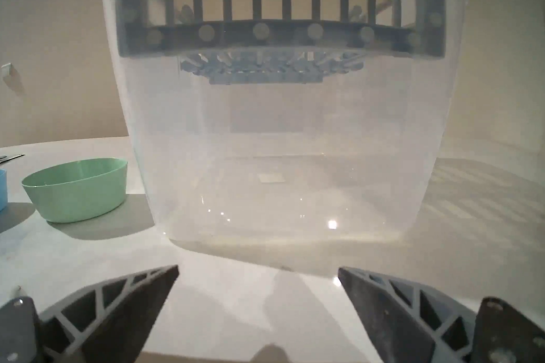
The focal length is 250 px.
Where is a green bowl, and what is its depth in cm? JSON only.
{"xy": [81, 190], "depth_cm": 23.2}
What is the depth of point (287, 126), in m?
0.170
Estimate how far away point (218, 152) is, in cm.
17.6
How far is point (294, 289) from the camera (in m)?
0.159
